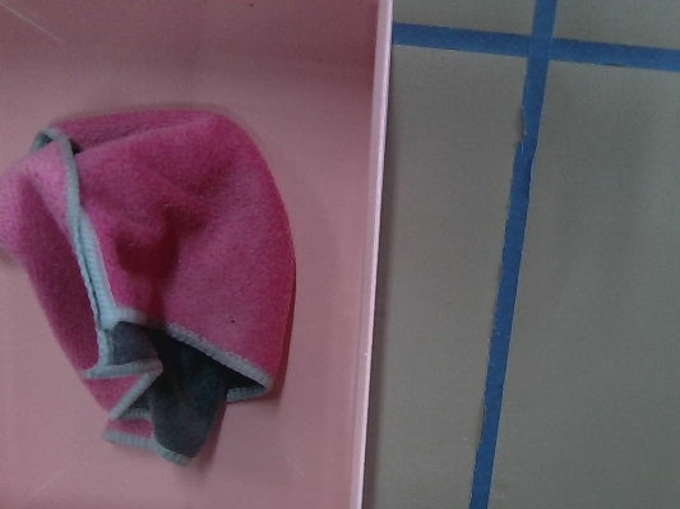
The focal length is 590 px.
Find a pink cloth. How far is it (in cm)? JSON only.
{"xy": [146, 226], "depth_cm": 25.8}
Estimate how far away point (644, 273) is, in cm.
30.3
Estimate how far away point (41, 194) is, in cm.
23.3
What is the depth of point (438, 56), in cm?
29.0
